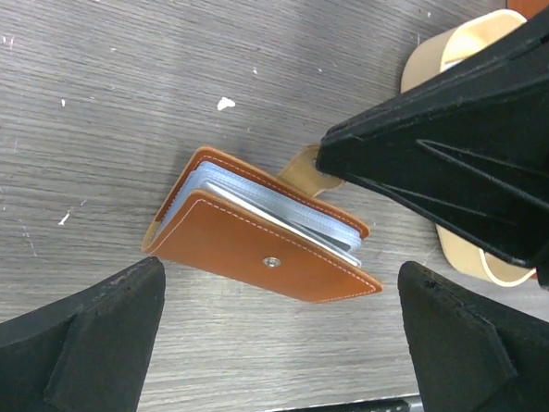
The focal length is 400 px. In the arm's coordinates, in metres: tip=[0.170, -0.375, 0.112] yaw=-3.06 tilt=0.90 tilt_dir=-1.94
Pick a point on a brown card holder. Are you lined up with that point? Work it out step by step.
Brown card holder: pixel (217, 238)
Where the gripper would land if it went straight down: (241, 257)
Gap right in the image ≈ -0.012 m
Gap up in the image ≈ 0.009 m
Image right, in the arm's axes = (cos(yaw), sin(yaw)) = (cos(-3.06), sin(-3.06)) = (-0.997, -0.082)
Image up, in the arm's axes = (-sin(yaw), cos(yaw)) = (0.082, -0.997)
Move = gap right · image right + gap up · image up = -0.012 · (-0.997, -0.082) + 0.009 · (0.082, -0.997) = (0.013, -0.008) m
Target = tip + move = (0.170, -0.375) + (0.013, -0.008) = (0.183, -0.383) m
Distance to move = √(0.013² + (-0.008)²) = 0.015 m
Lined up (within 0.02 m)? 0.015 < 0.02, so yes
